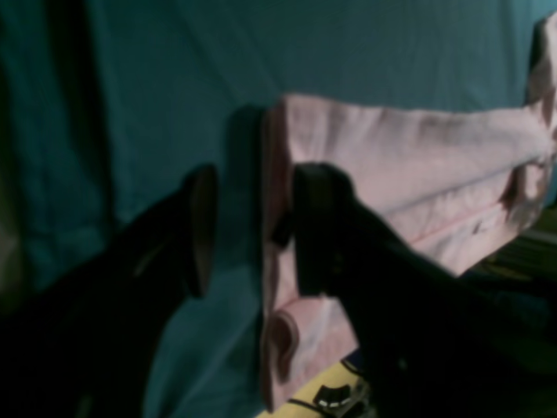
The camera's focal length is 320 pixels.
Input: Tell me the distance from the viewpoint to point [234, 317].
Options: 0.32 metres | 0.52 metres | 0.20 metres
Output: 0.20 metres
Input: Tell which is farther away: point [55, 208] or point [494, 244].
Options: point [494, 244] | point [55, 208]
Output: point [494, 244]
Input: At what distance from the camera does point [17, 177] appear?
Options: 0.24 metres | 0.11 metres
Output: 0.11 metres
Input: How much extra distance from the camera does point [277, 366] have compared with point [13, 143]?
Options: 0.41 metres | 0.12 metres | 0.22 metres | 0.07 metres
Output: 0.12 metres
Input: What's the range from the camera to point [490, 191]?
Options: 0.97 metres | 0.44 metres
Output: 0.44 metres
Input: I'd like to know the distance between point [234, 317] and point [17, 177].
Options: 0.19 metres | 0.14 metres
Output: 0.14 metres
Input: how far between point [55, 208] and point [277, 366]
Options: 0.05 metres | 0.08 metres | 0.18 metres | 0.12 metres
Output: 0.18 metres
